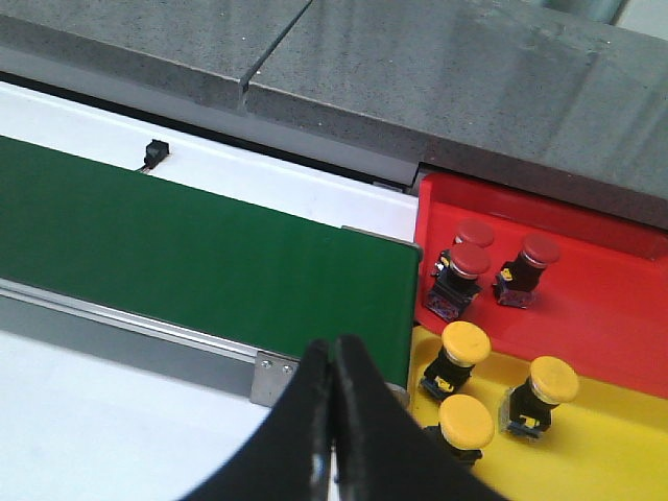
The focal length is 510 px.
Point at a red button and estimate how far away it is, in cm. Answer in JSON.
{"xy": [541, 249], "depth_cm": 49.0}
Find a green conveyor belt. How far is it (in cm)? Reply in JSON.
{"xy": [108, 235], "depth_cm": 41.8}
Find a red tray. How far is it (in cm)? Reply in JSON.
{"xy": [597, 315], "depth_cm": 54.8}
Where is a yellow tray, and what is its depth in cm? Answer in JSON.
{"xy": [603, 448], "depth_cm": 43.3}
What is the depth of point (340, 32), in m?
0.746
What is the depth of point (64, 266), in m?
0.389
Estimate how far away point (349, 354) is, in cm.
10.2
